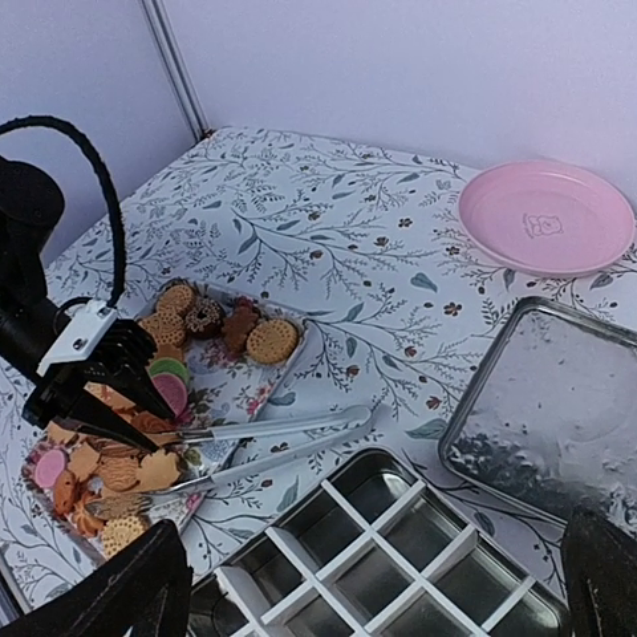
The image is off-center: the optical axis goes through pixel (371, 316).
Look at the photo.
Using a camera-centered coordinate system with x right, y down, z forward, where is the cookie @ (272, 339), in centimetres?

(-9.0, 2.1, 41.1)

